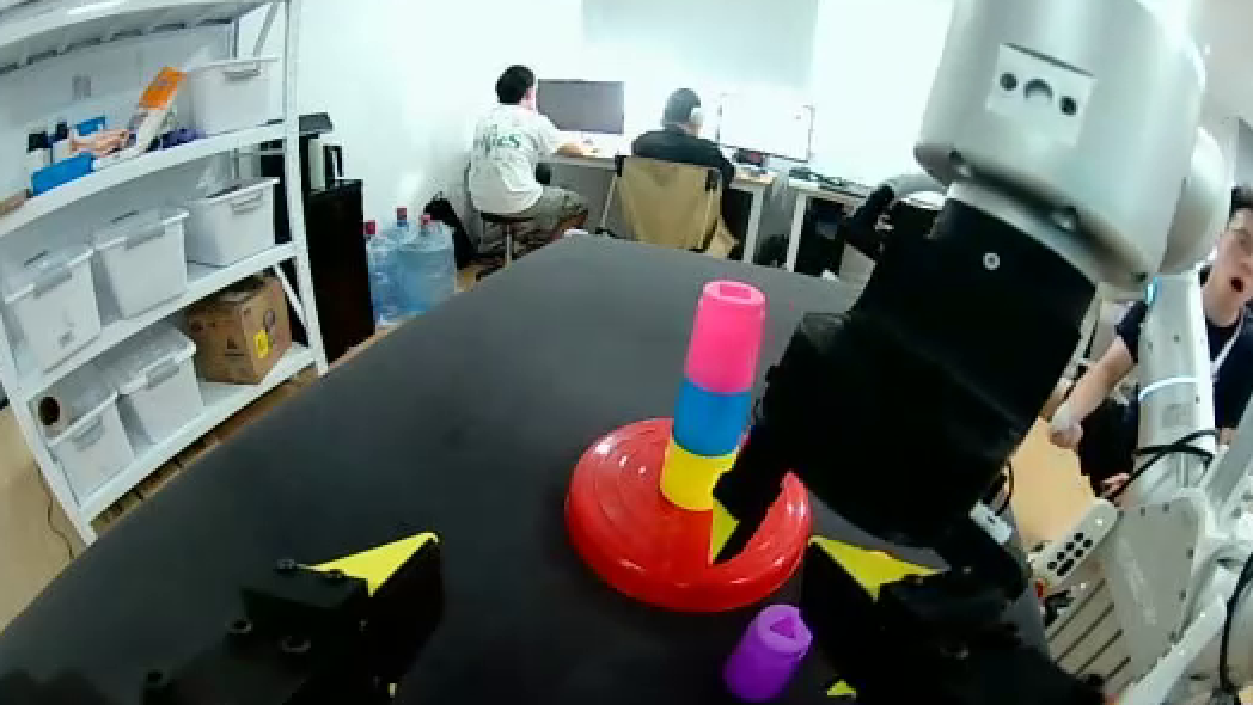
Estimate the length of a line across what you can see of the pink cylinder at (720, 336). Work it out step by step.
Actual span ≈ 3.7 cm
Opposite edges: (694, 331), (759, 344)
Span in pixels = √((759 − 694)² + (344 − 331)²) = 66 px
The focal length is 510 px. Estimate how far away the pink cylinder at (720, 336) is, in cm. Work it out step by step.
Depth = focal length × actual span / span in pixels = 510 × 3.7 / 66 = 28.6 cm
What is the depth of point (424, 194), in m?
2.469
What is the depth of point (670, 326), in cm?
63.1
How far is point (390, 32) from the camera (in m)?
1.837
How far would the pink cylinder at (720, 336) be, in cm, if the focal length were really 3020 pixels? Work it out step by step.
Depth = focal length × actual span / span in pixels = 3020 × 3.7 / 66 = 169.3 cm
